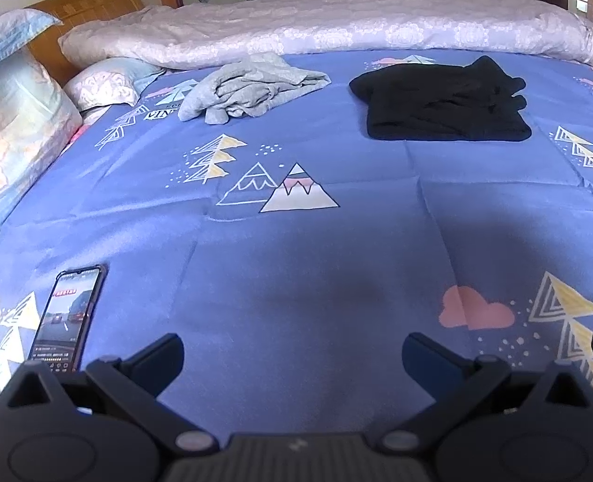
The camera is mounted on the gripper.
> Estimate how far from the lens the point at [136, 16] is. A rough figure will do.
1362 mm
> closer one? the point at [159, 320] / the pale quilt at [335, 27]
the point at [159, 320]
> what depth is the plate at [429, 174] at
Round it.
not visible
> Find the phone and give the pixel.
[66, 318]
> Locate the crumpled grey garment and estimate the distance from the camera (mm).
[242, 91], 578 mm
> Distance, the point at [434, 203] to the wooden headboard at [92, 4]? A rough figure will do.
1750 mm
